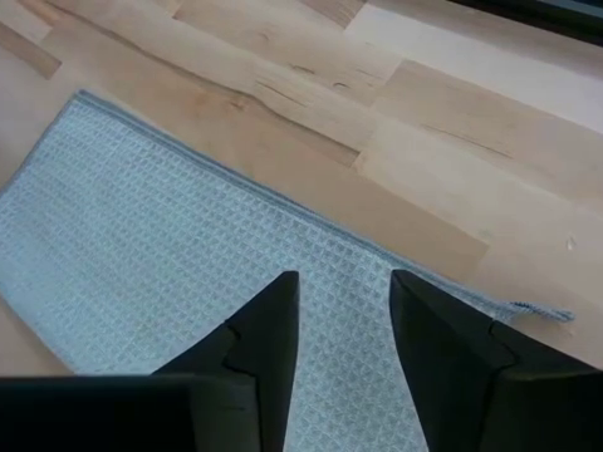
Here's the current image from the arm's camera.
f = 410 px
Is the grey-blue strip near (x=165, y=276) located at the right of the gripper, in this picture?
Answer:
No
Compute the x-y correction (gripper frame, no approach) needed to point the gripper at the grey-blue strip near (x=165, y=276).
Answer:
11.1 cm to the left, 7.6 cm down
